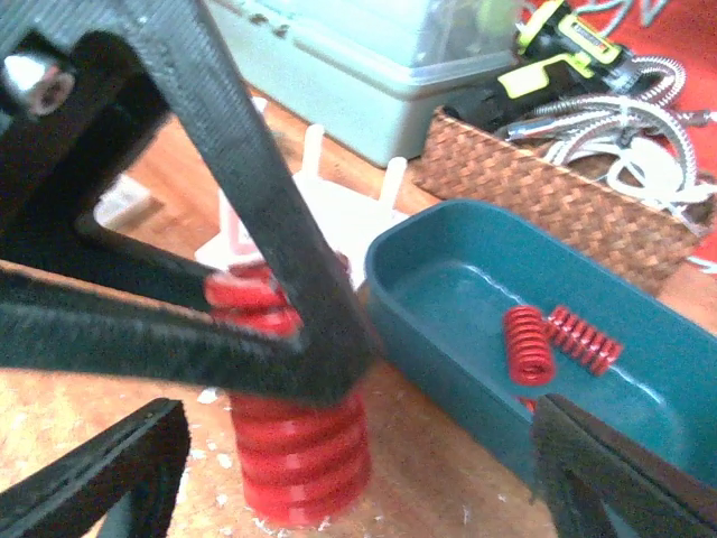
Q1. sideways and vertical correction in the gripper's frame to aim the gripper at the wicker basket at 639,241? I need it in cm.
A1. right 23.5, down 7.3

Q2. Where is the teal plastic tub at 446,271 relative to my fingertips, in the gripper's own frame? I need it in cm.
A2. right 7.4, down 10.2, forward 26.7

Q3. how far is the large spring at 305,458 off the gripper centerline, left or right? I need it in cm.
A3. left 1.0

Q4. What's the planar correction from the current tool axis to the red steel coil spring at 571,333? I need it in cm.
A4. right 15.7, down 11.6

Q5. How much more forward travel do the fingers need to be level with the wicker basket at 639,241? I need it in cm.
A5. 27.0

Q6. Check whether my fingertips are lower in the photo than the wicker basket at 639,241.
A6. yes

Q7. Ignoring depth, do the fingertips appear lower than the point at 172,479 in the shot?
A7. no

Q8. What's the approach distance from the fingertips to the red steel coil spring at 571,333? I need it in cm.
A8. 19.7

